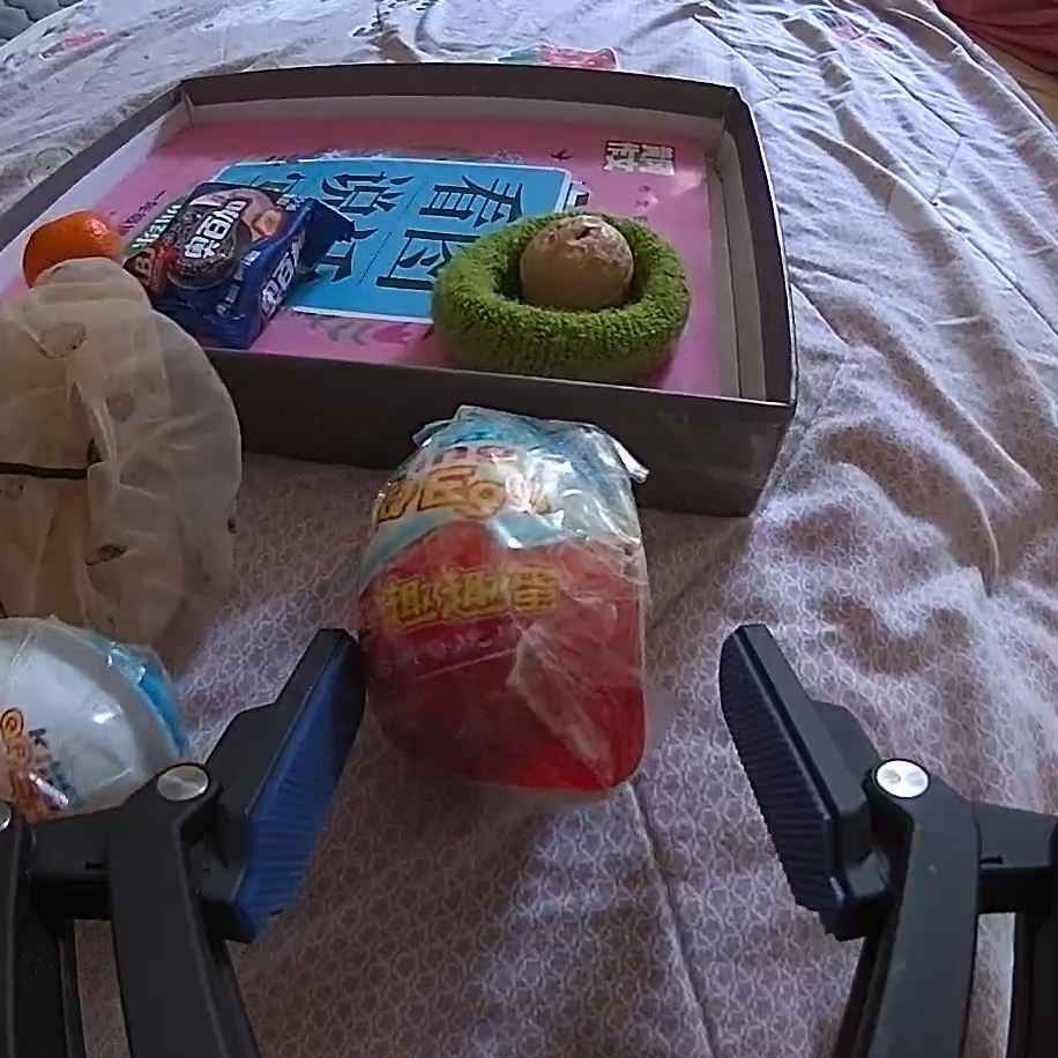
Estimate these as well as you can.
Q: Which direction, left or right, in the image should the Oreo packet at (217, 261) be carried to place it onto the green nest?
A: Right
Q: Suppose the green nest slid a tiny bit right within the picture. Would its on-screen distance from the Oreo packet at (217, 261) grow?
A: Yes
